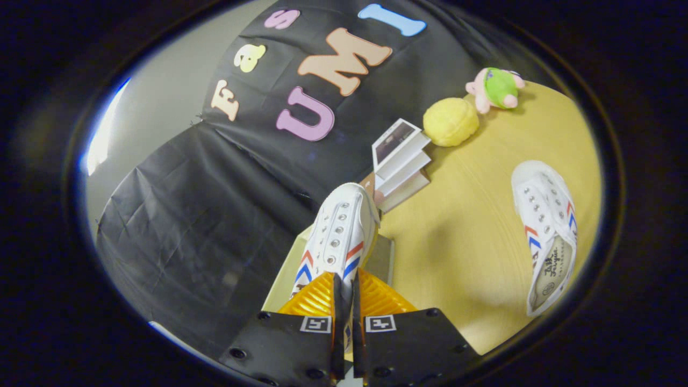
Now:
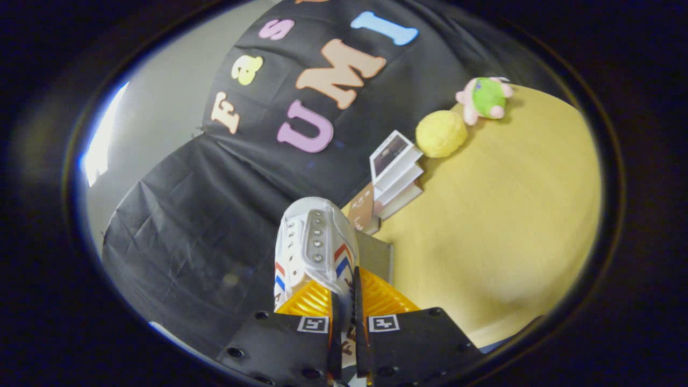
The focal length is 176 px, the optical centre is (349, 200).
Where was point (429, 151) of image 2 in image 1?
[438, 138]
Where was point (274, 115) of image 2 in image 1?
[274, 102]
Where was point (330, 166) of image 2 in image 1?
[329, 155]
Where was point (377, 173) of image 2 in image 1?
[379, 161]
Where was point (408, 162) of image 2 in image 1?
[413, 149]
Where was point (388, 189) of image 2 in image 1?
[390, 179]
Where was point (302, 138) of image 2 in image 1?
[302, 126]
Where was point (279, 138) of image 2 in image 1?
[278, 126]
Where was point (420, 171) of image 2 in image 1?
[427, 159]
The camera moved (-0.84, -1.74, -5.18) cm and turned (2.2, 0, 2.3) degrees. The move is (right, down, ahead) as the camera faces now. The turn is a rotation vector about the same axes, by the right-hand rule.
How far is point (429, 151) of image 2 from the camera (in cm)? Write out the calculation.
In image 1: (438, 138)
Lens distortion: too large to triangulate
Depth ≈ 46.1 cm
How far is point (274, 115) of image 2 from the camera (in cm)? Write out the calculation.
In image 1: (274, 102)
Lens distortion: too large to triangulate
Depth ≈ 89.9 cm
